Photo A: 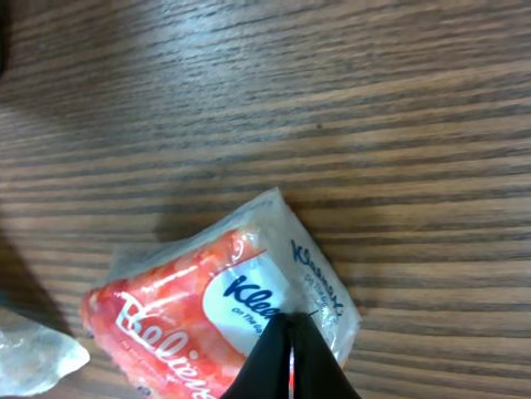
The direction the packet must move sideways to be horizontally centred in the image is right.
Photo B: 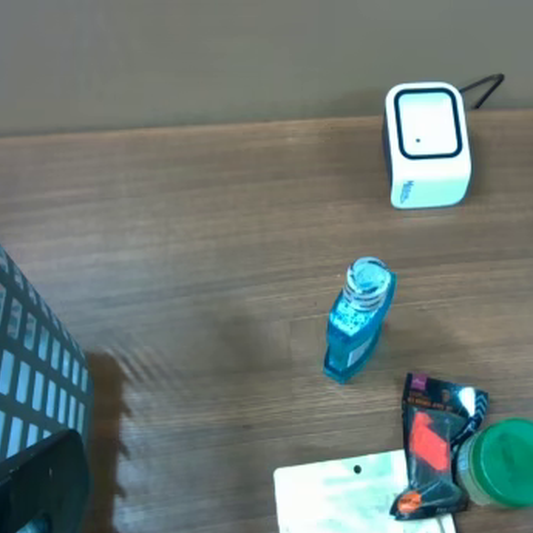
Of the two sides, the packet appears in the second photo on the right.
